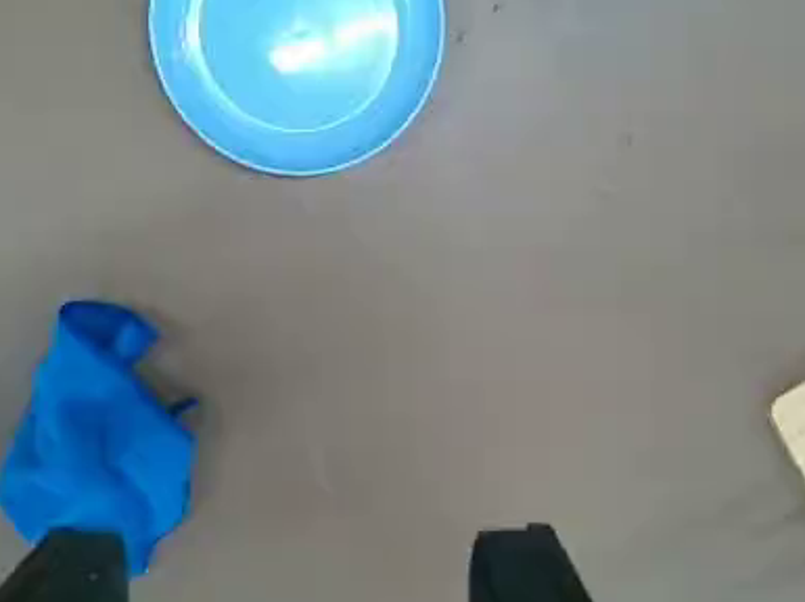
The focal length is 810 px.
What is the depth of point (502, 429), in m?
0.635
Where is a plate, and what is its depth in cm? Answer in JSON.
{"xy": [297, 21], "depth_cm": 55.8}
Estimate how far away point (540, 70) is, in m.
0.581
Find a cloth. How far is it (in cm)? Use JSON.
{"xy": [97, 444], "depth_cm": 57.5}
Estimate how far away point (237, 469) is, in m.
0.627
